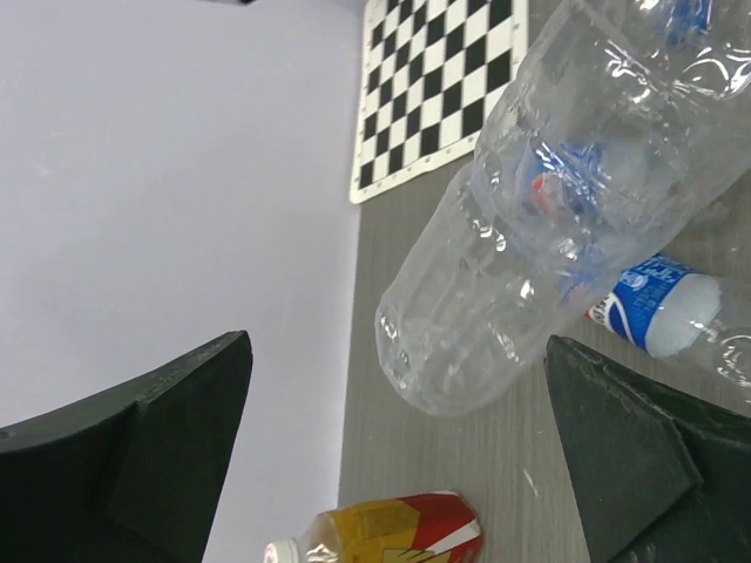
How far from the camera would you say the orange-filled bottle at pixel x=418, y=528 is (centimeters)?
Answer: 41.8 cm.
L/R offset to the orange-filled bottle at pixel x=418, y=528 from the tips (centimeters)?
Answer: Right 1.4 cm.
